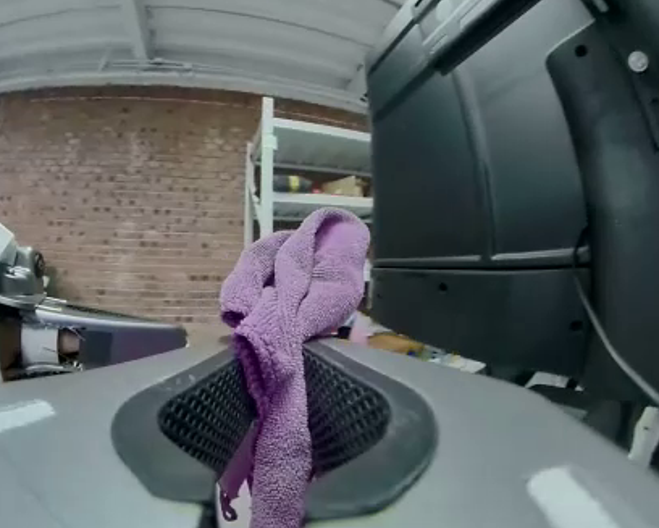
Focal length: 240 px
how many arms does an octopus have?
eight
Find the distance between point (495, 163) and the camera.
about 26.6 centimetres
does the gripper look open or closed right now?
closed on something soft
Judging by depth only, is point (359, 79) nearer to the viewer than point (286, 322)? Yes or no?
no
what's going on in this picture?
a crumpled purple cloth is held up in front of the camera over a grey surface, with a brick wall, white shelves and a big black panel-like object behind it.
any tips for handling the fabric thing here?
it's soft and floppy, so pinch a thick fold firmly and keep the loose end from snagging.
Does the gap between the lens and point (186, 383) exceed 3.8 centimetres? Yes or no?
yes
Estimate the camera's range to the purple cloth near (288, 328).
about 9.6 centimetres
